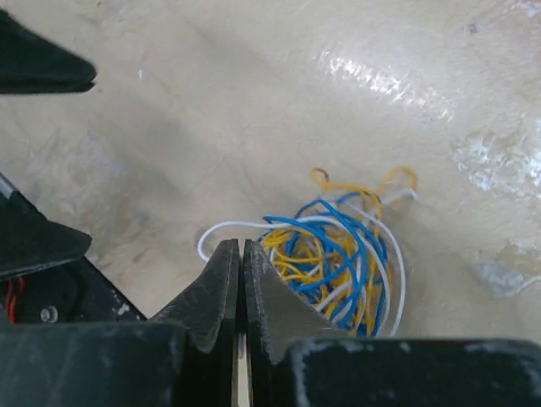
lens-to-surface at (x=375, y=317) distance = 0.22 m
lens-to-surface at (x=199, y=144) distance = 0.29 m
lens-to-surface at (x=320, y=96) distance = 0.25 m
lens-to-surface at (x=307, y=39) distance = 0.25 m
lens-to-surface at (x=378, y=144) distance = 0.23 m
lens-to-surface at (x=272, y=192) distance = 0.26 m
